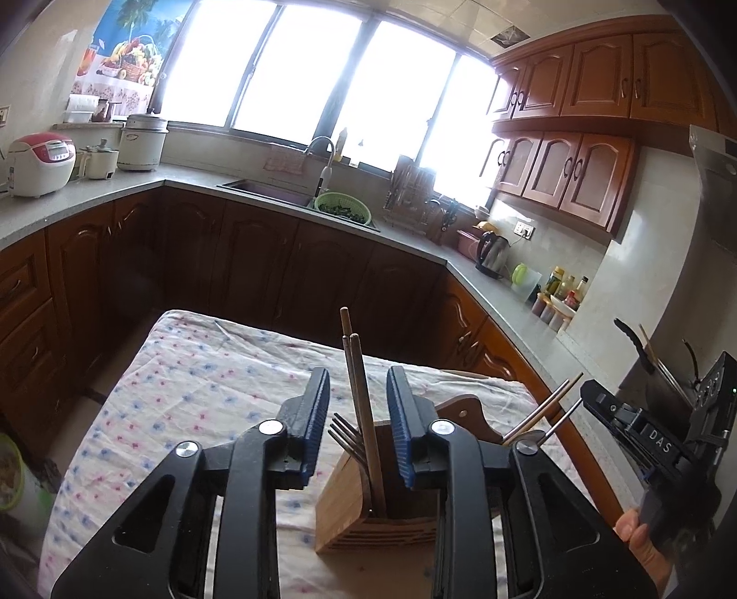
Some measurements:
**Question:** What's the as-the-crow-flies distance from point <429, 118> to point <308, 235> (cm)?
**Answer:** approx. 128.0 cm

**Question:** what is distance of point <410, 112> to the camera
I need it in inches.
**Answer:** approx. 63.5 in

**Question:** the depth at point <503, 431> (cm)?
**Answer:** approx. 43.1 cm

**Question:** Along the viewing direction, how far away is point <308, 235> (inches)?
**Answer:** approx. 48.0 in

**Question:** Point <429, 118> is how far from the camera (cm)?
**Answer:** approx. 162.5 cm

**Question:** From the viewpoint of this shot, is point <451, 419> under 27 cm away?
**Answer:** yes

